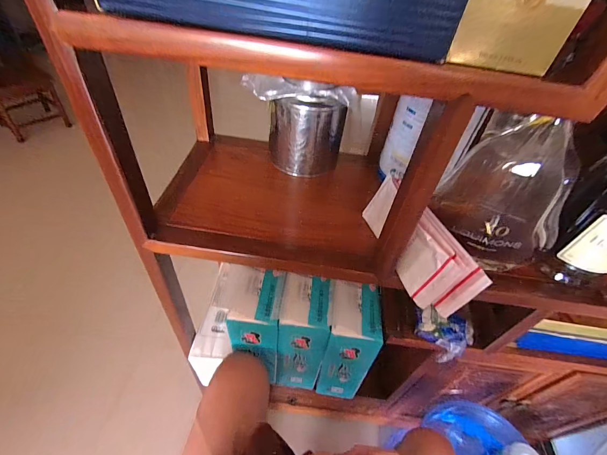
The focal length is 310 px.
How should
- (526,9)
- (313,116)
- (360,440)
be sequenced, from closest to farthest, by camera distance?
(526,9) → (313,116) → (360,440)

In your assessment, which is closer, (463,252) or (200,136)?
(463,252)

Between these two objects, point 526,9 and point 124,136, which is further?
point 124,136

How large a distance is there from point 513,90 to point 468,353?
1.546 feet

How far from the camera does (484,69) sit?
0.23 metres

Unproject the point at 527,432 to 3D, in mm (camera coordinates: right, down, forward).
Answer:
(604, 553, 825)

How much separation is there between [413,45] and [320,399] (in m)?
0.82

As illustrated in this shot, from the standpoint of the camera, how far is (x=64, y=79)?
0.840 feet

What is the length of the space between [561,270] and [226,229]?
47.9 centimetres

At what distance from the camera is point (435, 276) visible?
1.120 ft

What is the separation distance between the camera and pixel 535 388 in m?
0.58

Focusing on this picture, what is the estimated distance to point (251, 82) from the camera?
0.43 metres

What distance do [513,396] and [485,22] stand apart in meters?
0.69

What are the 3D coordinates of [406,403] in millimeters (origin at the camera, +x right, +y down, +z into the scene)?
(246, 421, 728)

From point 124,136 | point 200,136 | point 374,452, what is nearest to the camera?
point 124,136

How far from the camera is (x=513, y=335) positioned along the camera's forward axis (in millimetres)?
481

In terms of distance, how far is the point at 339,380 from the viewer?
62.8cm

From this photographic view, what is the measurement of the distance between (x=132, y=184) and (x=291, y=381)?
0.56 m

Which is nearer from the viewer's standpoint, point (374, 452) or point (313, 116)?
point (374, 452)

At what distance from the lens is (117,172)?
12.80 inches

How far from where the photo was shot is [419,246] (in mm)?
361

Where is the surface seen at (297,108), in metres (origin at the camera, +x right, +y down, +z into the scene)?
(-0.009, -0.181, 0.463)

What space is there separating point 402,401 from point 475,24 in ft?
2.49
